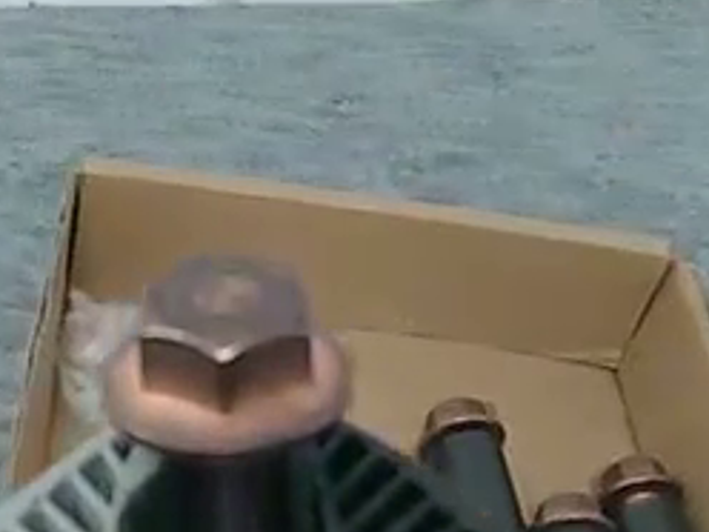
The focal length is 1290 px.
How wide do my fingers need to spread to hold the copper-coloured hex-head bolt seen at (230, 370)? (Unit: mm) 19 millimeters
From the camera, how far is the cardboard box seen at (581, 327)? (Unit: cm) 34.0 centimeters
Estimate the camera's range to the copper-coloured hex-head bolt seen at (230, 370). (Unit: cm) 10.2 centimeters
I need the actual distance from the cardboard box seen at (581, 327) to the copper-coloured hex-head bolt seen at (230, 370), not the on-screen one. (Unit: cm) 24.9 centimeters
